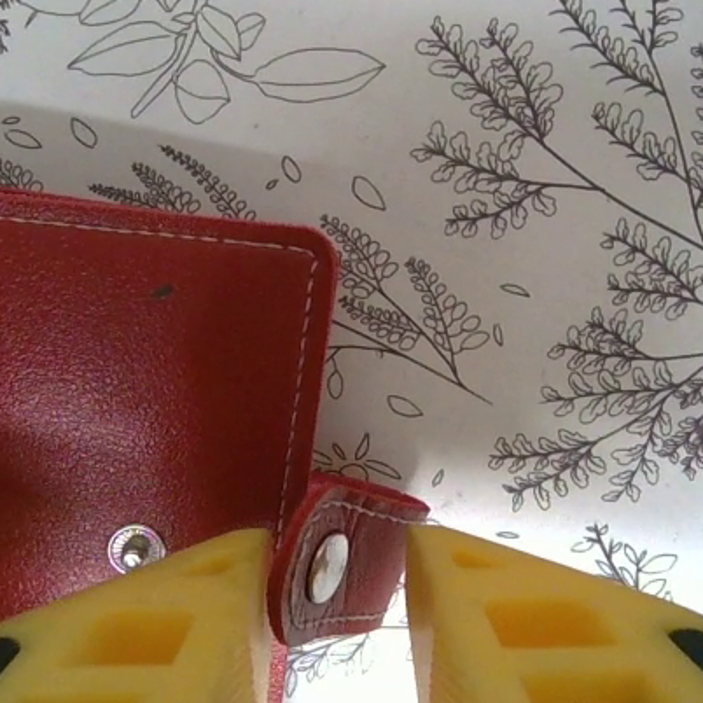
If things can only be pushed rightward in the camera's view, which of the red wallet or the silver snap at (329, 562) should be pushed to widen the gap between them?
A) the red wallet
B) the silver snap
Answer: B) the silver snap
Would light from a torch held at the red wallet have to travel left or right across the picture to reach the silver snap?
A) right
B) left
Answer: A) right
